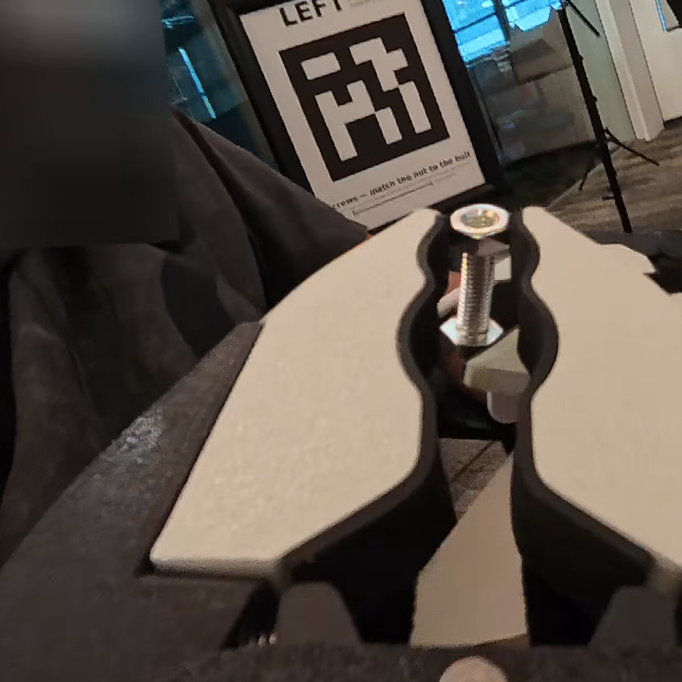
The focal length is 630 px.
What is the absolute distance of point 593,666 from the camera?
0.051m

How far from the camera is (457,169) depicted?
2.395 ft

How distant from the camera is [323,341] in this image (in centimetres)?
9.4

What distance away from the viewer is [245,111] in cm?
486.5

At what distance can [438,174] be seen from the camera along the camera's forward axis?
729 mm

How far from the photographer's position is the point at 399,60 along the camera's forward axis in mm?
693

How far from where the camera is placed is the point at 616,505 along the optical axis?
6.6 centimetres

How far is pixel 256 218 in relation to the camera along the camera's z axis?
1.614ft

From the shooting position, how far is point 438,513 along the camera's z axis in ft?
0.269
